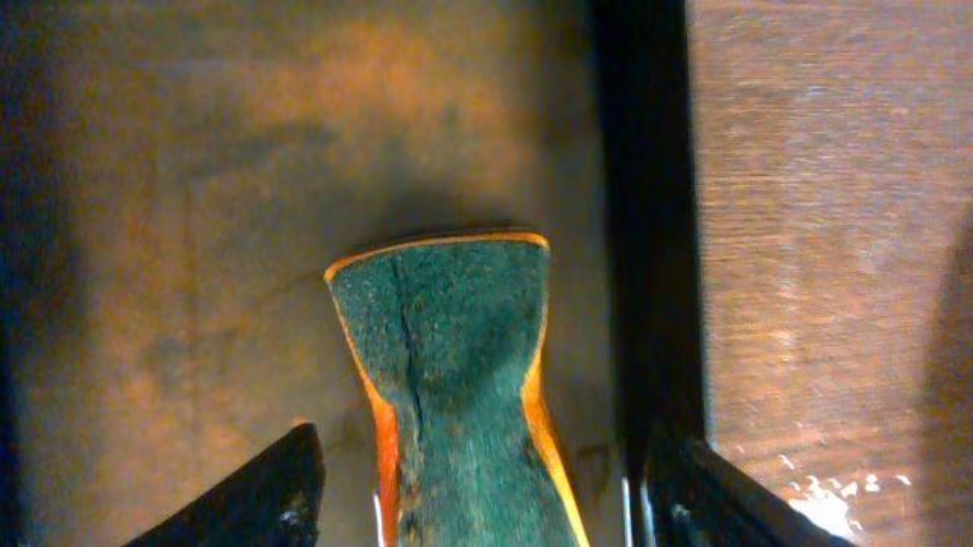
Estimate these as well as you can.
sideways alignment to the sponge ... 1.0 cm to the left
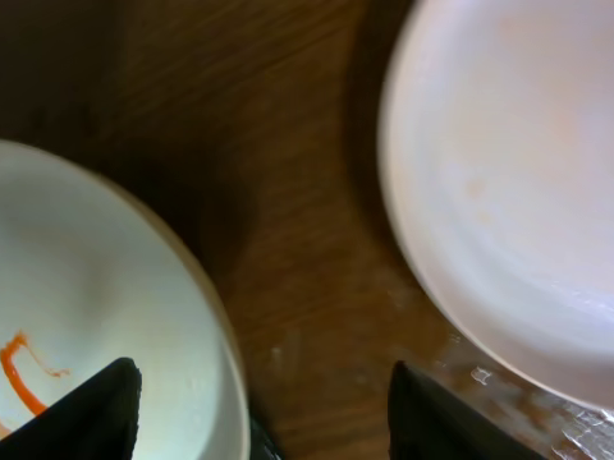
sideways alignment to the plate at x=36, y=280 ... 9.9 cm to the left
